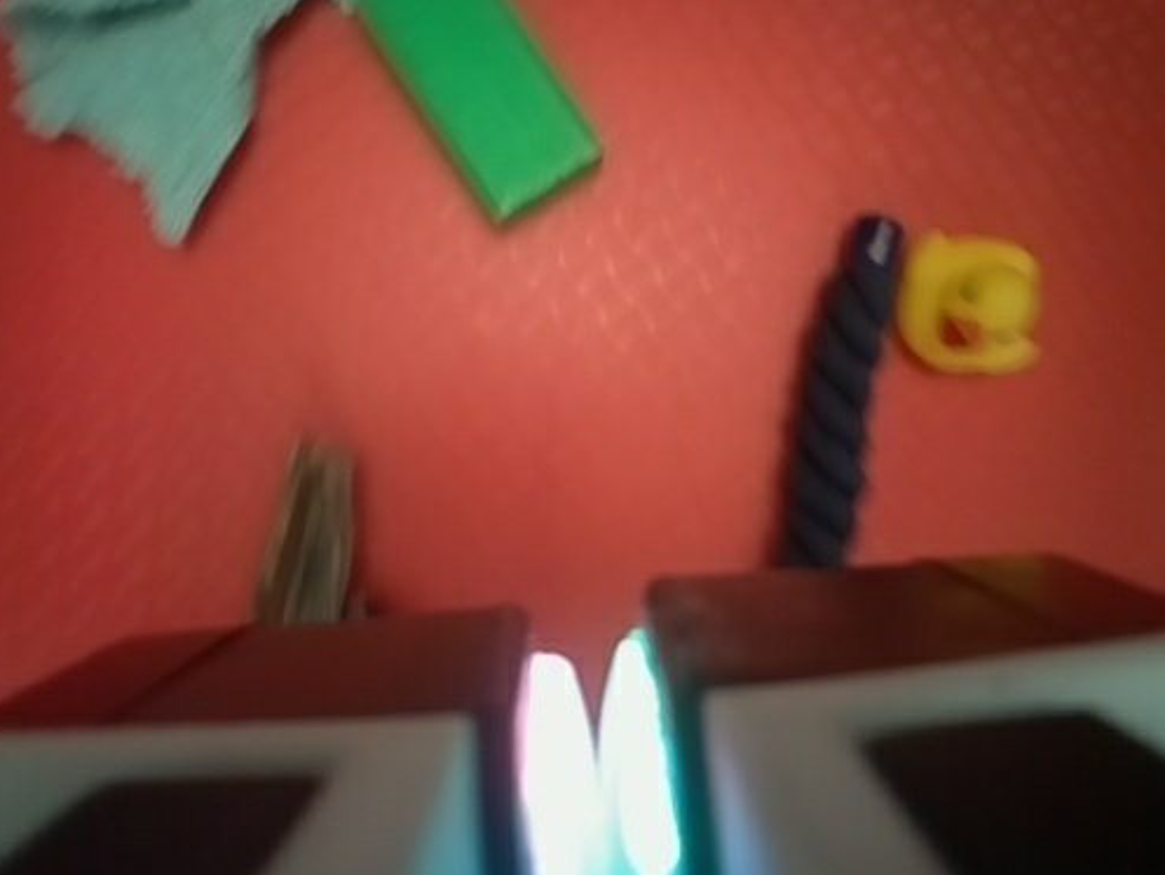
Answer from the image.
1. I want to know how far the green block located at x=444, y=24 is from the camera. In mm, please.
175
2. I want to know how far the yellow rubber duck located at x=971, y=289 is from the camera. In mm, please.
176
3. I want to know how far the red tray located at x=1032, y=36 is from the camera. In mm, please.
191
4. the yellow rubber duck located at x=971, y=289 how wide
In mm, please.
31
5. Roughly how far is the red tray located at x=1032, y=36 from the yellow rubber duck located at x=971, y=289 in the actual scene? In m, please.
0.074
